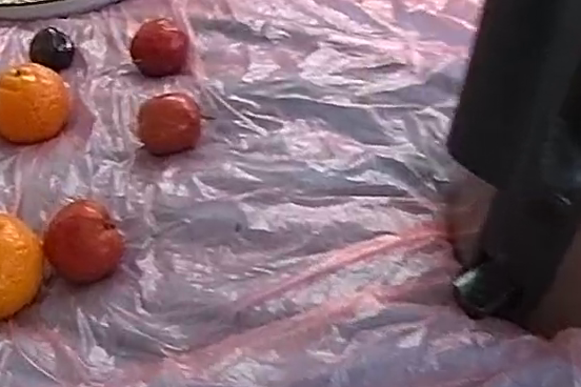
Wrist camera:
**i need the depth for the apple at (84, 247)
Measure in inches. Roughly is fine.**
Its depth is about 10 inches.

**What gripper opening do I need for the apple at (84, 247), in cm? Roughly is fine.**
I'd estimate 3 centimeters.

